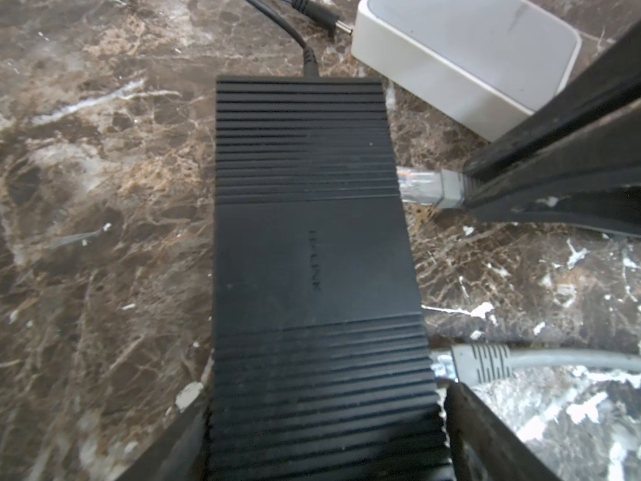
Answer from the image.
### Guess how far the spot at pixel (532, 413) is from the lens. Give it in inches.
4.2

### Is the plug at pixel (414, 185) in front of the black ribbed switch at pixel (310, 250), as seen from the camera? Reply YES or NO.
NO

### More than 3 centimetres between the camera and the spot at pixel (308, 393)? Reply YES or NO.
YES

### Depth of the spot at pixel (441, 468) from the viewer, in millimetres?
76

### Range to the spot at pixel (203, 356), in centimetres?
10.5

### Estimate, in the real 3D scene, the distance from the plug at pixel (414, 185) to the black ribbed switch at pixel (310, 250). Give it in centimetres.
5.3

